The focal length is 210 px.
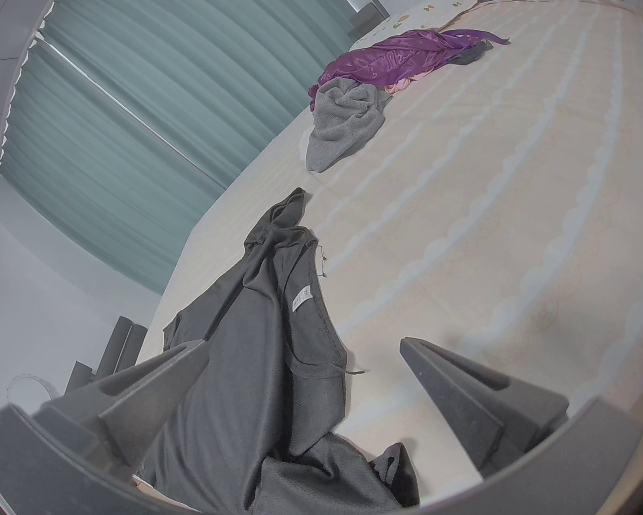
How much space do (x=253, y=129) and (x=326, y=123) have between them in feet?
4.19

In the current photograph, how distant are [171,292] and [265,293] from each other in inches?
29.71

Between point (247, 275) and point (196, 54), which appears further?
point (196, 54)

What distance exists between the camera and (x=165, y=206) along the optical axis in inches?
59.17

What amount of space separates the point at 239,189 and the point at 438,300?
3.146 feet

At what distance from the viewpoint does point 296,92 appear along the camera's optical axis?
1.23m

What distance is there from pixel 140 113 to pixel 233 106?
0.73 metres

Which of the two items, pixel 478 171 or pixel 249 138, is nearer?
pixel 478 171

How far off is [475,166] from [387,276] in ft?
0.48

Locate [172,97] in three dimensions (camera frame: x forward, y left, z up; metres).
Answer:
(1.005, 1.021, 1.109)

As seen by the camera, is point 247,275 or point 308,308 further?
point 247,275

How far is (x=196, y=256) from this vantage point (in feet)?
2.52

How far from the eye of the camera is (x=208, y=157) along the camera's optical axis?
4.470 feet

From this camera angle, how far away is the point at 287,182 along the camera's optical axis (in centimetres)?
49.3

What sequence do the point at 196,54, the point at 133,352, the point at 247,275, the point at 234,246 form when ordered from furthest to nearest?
the point at 133,352
the point at 196,54
the point at 234,246
the point at 247,275

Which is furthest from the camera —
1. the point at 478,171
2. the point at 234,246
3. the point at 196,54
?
the point at 196,54

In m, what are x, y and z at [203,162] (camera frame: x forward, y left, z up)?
(1.372, 0.899, 0.725)

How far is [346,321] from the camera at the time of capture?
7.82 inches

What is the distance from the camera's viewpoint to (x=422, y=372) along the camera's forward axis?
8.1cm

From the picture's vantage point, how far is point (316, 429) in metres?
0.15

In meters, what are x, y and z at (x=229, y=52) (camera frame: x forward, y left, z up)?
(0.933, 0.577, 1.354)

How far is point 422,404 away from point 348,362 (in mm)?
70

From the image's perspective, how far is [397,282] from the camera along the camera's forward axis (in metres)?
0.18
